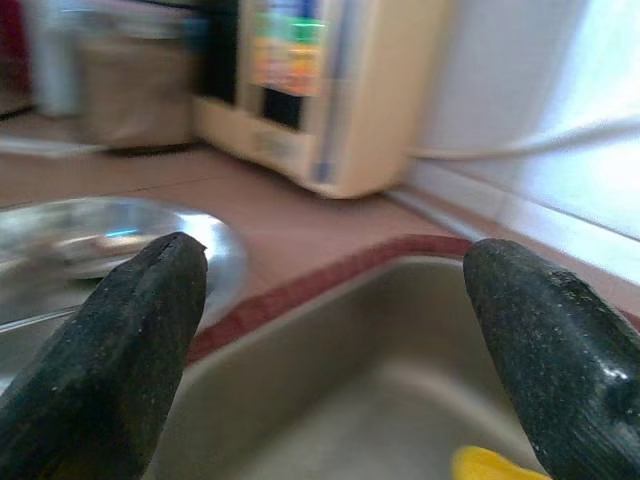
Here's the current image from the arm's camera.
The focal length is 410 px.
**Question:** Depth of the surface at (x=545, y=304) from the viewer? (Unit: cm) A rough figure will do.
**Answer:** 7 centimetres

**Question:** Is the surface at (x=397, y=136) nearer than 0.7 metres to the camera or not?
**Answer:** yes

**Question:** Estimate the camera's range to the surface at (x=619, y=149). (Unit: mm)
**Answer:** 340 millimetres

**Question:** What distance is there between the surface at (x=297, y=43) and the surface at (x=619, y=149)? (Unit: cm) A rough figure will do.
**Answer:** 29 centimetres

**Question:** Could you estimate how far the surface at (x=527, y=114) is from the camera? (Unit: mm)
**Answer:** 382 millimetres

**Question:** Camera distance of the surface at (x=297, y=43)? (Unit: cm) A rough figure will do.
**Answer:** 33 centimetres

